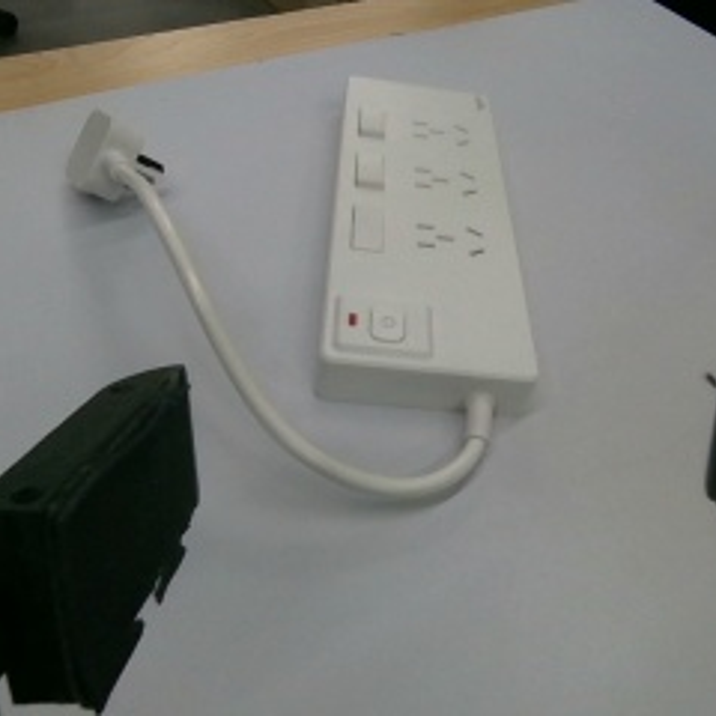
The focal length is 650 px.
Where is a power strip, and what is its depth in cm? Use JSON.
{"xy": [425, 341], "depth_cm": 25.3}
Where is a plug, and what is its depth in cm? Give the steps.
Location: (105, 144)
Edges: (93, 192), (133, 133)
Apparent size = sqrt((133 - 93)^2 + (192 - 133)^2) = 71 px
Physical size: about 3.2 cm
Distance from the camera = focal length * physical size / apparent size = 650 * 3.2 / 71 = 29.3 cm
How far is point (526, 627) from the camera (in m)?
0.213
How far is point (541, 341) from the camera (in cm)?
29.8
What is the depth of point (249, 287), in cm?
29.2
